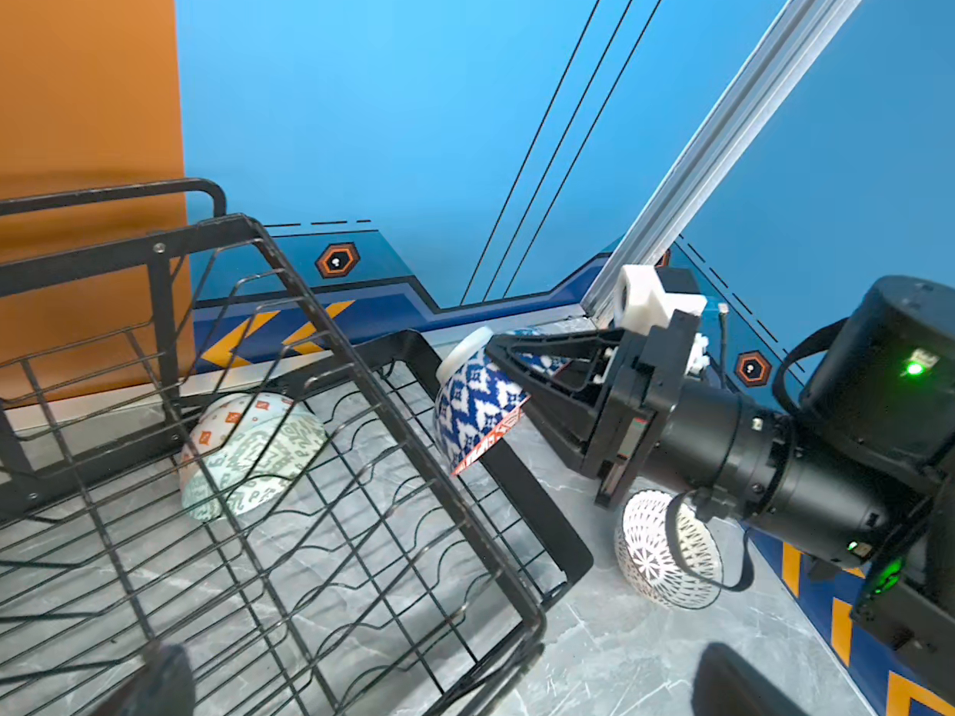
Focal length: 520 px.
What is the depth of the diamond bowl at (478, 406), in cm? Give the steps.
Physical span ≈ 6.1 cm
Edge pixels: (447, 356), (494, 444)
Span in the image = √((494 − 447)² + (444 − 356)²) = 100 px
Distance from the camera = focal length × physical span / span in the image = 520 × 6.1 / 100 = 31.7 cm
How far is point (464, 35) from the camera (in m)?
0.40
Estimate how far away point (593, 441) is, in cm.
26.5
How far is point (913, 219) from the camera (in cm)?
51.1
